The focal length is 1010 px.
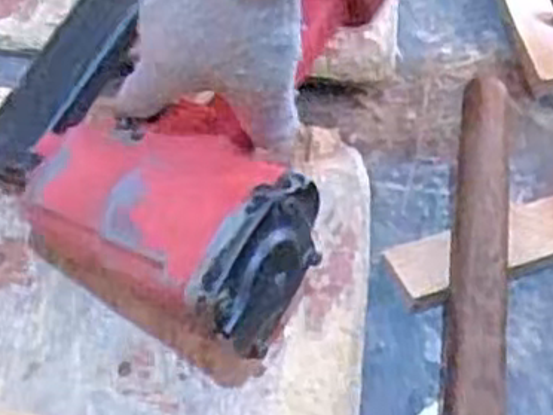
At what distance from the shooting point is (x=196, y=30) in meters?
0.476

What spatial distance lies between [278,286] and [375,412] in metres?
0.103

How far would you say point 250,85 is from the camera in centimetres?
49.9

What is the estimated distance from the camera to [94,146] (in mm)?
553

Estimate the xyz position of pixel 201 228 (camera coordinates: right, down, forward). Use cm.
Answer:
(-3.7, 1.0, 49.9)

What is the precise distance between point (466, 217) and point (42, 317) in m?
0.249

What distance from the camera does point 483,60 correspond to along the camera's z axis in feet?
2.398

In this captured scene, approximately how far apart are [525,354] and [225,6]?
10.78 inches

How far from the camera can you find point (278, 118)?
520 millimetres

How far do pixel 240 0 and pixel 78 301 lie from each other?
0.664 ft

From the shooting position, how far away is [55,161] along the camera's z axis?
548mm

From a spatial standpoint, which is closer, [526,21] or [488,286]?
[488,286]

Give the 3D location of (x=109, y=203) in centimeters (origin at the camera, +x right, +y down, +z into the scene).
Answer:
(-8.6, -0.2, 51.6)

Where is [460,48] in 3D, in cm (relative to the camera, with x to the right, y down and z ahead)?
(13.2, -11.5, 73.3)

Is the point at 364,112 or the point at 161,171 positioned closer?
the point at 161,171

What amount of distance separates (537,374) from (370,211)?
135mm

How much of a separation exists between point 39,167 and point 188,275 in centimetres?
12.8

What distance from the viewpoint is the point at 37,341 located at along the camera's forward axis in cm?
55.1

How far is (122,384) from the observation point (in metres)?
0.540

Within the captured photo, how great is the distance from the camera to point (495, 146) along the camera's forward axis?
629 millimetres
